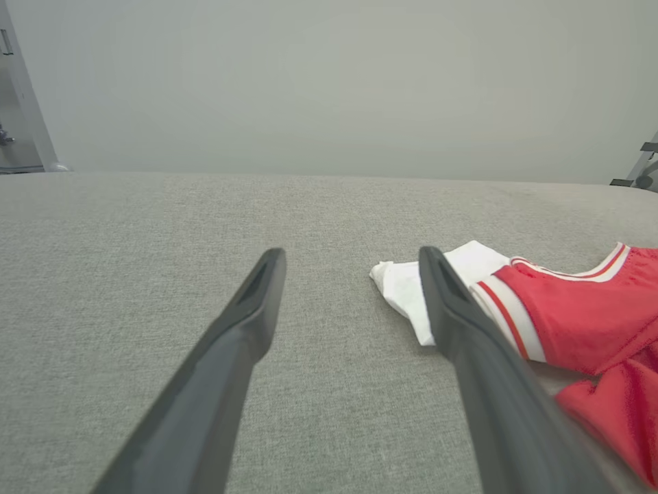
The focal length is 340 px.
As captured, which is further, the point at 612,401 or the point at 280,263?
the point at 612,401

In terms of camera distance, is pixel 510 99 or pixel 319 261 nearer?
pixel 319 261

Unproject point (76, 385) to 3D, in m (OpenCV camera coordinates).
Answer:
(-0.123, 0.067, 0.163)

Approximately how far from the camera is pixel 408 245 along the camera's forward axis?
0.28m

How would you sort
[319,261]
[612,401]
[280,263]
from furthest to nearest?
[319,261], [612,401], [280,263]

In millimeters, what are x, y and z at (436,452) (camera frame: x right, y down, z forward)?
(52, 99, 160)

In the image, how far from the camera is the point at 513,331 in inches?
7.43

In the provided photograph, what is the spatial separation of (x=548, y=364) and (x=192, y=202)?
0.30 m

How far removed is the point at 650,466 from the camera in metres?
0.15

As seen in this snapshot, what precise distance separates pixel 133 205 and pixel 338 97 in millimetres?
354

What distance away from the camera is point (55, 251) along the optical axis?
9.13 inches

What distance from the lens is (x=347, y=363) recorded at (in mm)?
189

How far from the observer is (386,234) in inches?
11.41

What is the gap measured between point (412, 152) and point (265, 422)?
525 mm

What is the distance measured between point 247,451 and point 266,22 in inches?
19.53

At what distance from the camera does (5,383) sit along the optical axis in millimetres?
160

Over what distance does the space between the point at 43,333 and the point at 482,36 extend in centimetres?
60.4

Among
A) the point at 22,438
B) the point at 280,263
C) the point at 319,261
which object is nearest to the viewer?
the point at 280,263

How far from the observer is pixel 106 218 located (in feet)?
0.88

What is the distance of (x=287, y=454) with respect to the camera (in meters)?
0.15

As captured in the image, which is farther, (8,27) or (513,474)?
(8,27)

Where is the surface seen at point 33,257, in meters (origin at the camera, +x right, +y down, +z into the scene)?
(-0.200, 0.007, 0.225)

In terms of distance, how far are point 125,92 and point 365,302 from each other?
0.49 metres
